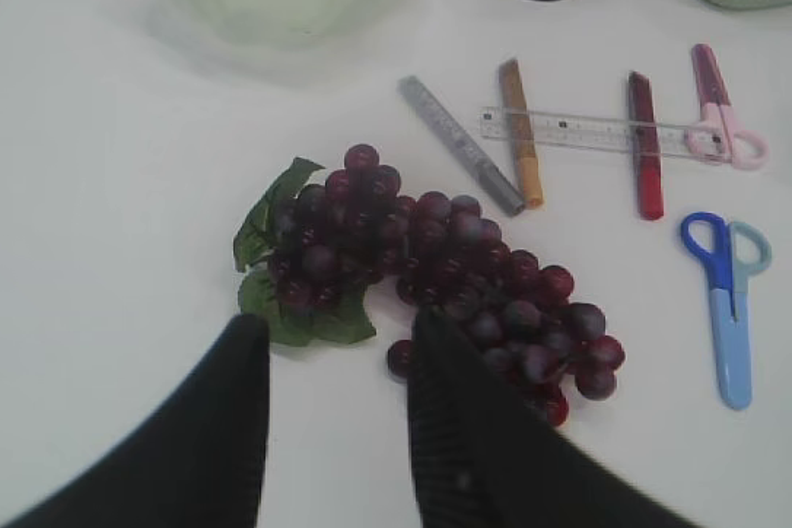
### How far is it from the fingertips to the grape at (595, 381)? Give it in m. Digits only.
0.265

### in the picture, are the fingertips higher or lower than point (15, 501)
Higher

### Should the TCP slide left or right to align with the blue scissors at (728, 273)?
right

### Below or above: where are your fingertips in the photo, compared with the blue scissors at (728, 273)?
Below

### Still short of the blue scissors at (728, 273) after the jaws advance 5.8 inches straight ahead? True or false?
True

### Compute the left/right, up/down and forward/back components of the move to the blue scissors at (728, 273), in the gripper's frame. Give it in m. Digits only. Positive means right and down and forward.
[0.227, 0.129, 0.269]

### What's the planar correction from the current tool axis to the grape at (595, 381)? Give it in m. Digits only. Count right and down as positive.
[0.125, 0.142]

